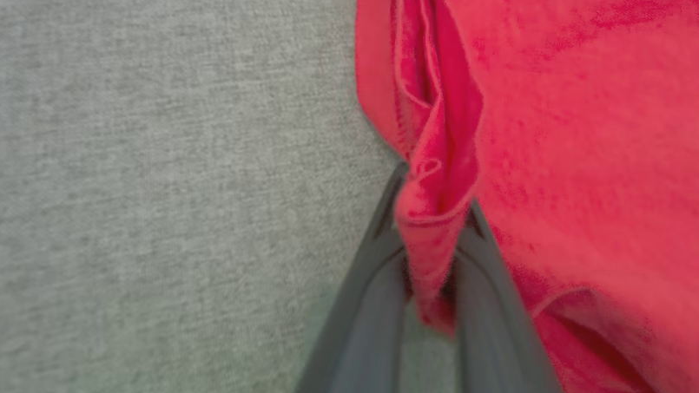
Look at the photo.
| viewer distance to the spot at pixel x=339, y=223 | 10.1 centimetres. |
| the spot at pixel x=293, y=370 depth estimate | 9.2 centimetres. |
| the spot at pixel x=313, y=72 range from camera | 11.4 centimetres. |
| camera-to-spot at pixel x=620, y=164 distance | 10.1 centimetres. |
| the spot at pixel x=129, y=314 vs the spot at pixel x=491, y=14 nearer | The spot at pixel x=129, y=314. |
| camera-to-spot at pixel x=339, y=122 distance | 11.0 centimetres. |
